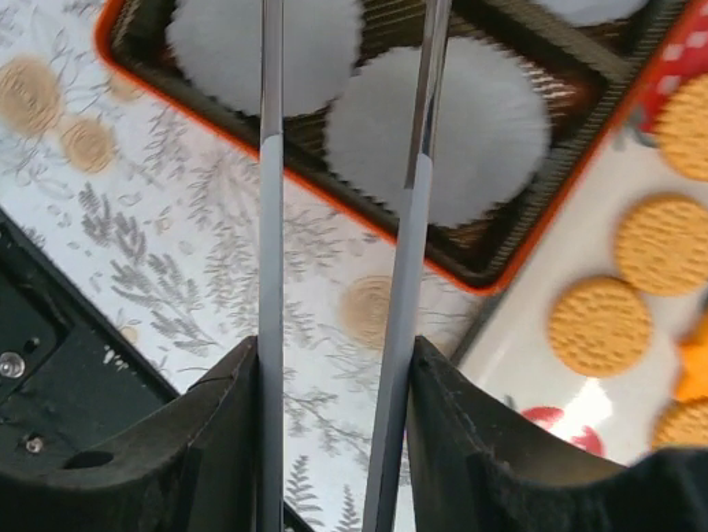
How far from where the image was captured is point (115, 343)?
1.076 ft

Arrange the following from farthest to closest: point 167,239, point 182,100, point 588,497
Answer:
point 167,239
point 182,100
point 588,497

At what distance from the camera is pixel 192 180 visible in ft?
1.000

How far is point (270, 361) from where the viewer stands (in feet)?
0.436

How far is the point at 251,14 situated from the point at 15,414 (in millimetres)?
257

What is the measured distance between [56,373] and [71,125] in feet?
0.451

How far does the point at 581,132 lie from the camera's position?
9.78 inches

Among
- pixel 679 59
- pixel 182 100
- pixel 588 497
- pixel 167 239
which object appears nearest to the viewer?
pixel 588 497

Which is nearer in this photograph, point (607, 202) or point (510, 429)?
point (510, 429)

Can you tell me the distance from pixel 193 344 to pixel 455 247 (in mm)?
150

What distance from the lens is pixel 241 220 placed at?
306 mm

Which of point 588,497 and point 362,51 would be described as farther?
point 362,51

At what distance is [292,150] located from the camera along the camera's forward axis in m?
0.283

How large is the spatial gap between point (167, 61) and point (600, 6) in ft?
0.640

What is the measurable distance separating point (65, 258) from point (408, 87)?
20.3cm

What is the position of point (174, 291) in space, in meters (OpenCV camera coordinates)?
(-0.097, 0.014, 0.316)

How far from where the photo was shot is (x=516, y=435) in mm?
83

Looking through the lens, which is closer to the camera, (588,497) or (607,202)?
(588,497)

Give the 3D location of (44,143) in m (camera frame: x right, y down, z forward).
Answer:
(-0.163, -0.065, 0.307)

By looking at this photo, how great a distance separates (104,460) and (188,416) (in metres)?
0.021

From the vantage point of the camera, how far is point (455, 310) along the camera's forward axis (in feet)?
0.999

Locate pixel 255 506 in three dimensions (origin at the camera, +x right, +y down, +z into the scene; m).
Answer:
(-0.020, 0.047, 0.116)

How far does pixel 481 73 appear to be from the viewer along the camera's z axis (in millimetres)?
274
